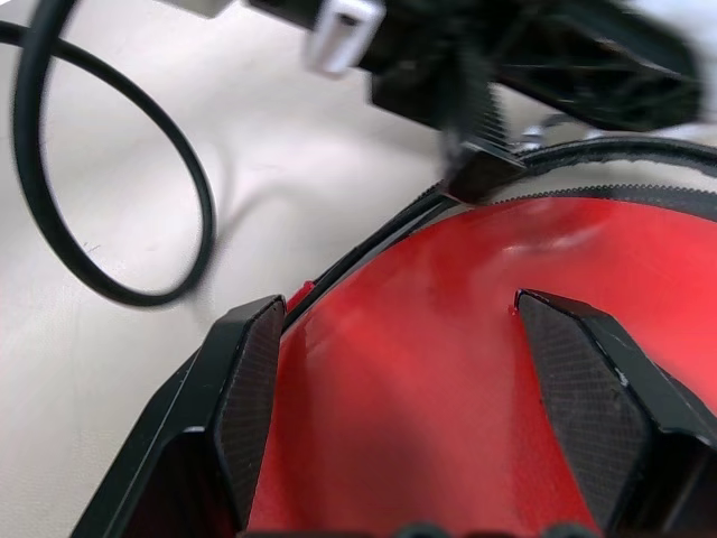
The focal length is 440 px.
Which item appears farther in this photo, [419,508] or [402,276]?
[402,276]

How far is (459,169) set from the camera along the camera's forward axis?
3.68 inches

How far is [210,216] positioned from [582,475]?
137 mm

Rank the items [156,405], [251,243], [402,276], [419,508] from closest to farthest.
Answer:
[156,405] < [419,508] < [402,276] < [251,243]

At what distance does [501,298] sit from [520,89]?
51mm

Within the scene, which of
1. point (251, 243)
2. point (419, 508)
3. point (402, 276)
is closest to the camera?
point (419, 508)

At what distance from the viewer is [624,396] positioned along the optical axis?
0.06 metres

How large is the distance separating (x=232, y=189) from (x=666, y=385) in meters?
0.15

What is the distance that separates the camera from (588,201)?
4.55 inches

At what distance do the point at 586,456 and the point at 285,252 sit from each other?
10.4cm

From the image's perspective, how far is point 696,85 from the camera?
0.337 ft

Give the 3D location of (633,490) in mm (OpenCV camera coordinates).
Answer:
(40, 31, 63)

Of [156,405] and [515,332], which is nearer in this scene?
[156,405]

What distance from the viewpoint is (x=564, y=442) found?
0.260ft

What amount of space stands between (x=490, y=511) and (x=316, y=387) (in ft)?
0.15

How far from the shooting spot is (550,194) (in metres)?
0.12

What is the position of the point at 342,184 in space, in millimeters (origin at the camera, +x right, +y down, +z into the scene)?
(-4, -31, 159)

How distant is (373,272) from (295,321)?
0.03 meters

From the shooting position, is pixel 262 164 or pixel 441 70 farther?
pixel 262 164

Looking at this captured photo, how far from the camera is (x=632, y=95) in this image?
4.15 inches

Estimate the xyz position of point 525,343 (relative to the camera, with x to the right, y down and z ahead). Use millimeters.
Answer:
(38, 16, 98)

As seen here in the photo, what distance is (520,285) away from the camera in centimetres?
10.7

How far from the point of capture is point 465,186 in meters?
0.10
